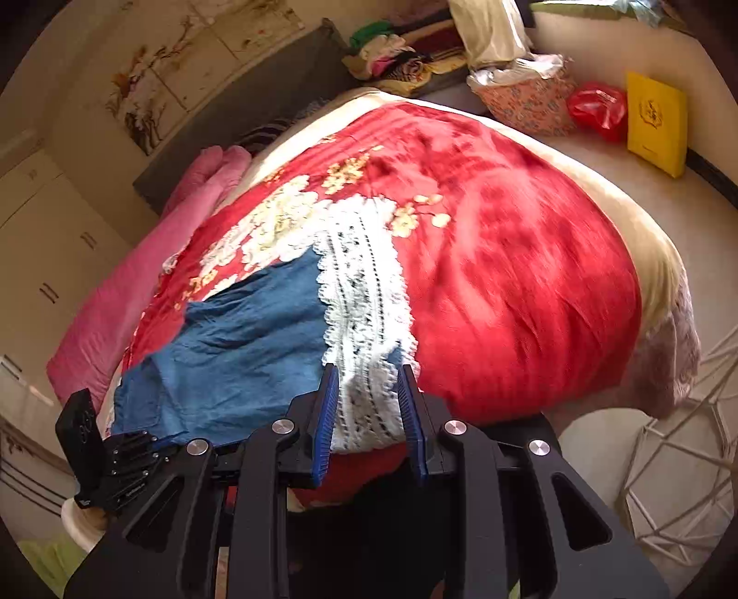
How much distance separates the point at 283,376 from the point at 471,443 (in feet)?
0.600

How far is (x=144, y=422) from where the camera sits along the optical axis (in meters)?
0.277

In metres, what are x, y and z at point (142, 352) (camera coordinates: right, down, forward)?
(-0.514, 0.113, 0.491)

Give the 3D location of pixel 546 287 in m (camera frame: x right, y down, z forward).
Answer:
(0.118, -0.011, 0.159)

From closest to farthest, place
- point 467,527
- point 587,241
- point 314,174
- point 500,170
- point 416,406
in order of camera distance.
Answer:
1. point 467,527
2. point 416,406
3. point 587,241
4. point 500,170
5. point 314,174

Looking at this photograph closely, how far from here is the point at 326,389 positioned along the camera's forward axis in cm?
10.3

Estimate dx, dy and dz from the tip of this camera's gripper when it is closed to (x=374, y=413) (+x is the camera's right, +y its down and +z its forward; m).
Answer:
(0.004, 0.031, 0.036)

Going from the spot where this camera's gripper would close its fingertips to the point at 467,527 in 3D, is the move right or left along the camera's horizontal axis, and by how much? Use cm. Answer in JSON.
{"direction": "right", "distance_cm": 1.9}

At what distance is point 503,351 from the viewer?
15.6cm

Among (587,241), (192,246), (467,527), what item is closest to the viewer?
(467,527)

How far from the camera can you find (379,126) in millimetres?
502

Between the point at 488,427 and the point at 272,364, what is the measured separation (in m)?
0.179

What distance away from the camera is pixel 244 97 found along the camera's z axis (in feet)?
5.164

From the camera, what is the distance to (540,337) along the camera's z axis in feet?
0.492

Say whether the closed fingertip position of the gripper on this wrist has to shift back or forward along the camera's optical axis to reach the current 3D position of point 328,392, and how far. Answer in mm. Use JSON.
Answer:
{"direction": "back", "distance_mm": 28}

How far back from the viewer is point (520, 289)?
0.546 feet

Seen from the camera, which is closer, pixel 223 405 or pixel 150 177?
pixel 223 405

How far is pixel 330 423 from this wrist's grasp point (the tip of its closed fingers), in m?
0.038

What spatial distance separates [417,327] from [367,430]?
75 mm

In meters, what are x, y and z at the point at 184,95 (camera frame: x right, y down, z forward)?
(-1.538, -1.759, 1.514)

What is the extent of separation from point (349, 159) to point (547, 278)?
1.257 feet

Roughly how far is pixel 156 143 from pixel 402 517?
2.944m

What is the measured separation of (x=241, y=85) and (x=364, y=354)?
235.9 centimetres

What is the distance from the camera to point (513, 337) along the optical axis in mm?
157

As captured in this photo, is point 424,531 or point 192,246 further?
point 192,246

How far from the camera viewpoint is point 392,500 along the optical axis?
0.517 ft

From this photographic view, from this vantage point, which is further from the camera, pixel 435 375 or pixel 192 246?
pixel 192 246
